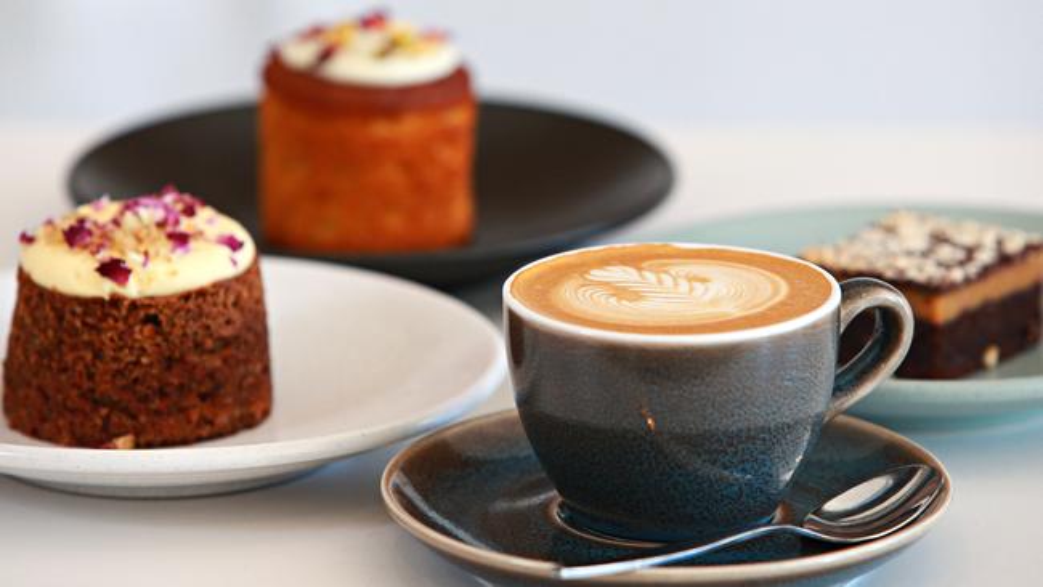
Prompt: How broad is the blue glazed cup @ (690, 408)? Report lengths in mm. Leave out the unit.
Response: 93

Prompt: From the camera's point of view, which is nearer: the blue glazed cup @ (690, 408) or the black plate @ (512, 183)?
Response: blue glazed cup

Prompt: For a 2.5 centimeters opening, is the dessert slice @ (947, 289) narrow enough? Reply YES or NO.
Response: NO.

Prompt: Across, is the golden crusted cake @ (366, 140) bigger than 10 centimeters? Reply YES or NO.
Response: NO.

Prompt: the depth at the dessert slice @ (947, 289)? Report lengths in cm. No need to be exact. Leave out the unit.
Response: 75

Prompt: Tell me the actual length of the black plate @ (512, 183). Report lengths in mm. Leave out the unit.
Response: 229

